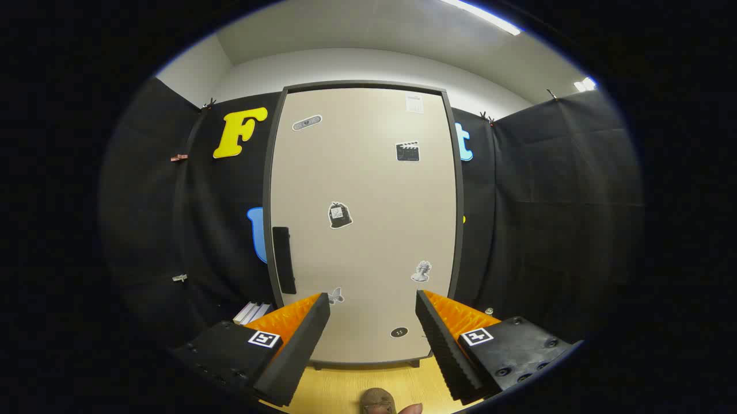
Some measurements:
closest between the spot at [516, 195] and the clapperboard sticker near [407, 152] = the clapperboard sticker near [407, 152]
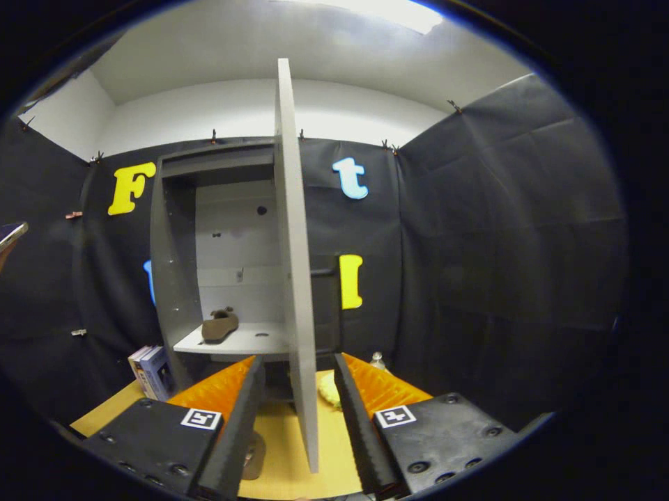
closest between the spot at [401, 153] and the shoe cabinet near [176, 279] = the shoe cabinet near [176, 279]
